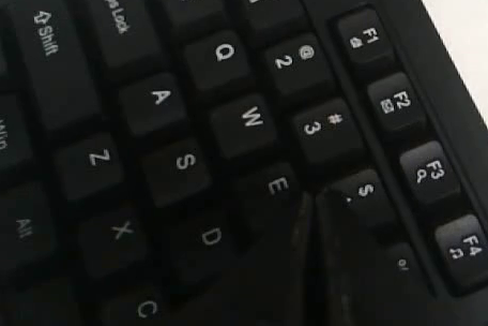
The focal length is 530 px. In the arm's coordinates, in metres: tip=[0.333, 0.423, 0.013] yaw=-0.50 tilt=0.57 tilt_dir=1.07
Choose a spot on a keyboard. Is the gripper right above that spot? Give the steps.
Keyboard: pixel (158, 99)
Going straight down, the gripper lands at: (312, 255)
Offset right in the picture ≈ -0.040 m
Offset up in the picture ≈ 0.037 m
Picture right, in the arm's axes = (cos(yaw), sin(yaw)) = (cos(-0.50), sin(-0.50)) = (0.878, -0.479)
Picture up, in the arm's axes = (-sin(yaw), cos(yaw)) = (0.479, 0.878)
Move = offset right × picture right + offset up × picture up = -0.040 × (0.878, -0.479) + 0.037 × (0.479, 0.878) = (-0.017, 0.052) m
Goal = tip + move = (0.333, 0.423) + (-0.017, 0.052) = (0.316, 0.475) m
Distance to move = √((-0.017)² + 0.052²) = 0.055 m
Lined up (within 0.02 m)? 0.055 ≥ 0.02, so no
